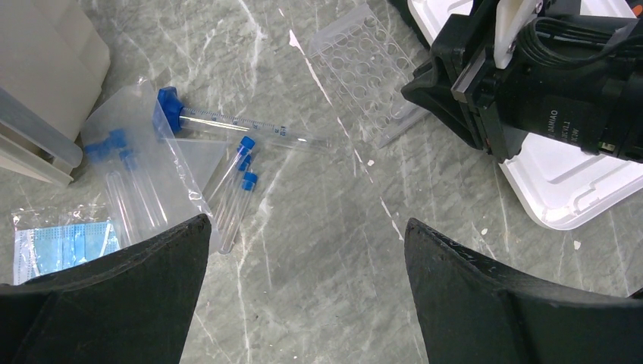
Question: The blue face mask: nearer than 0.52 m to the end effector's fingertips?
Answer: yes

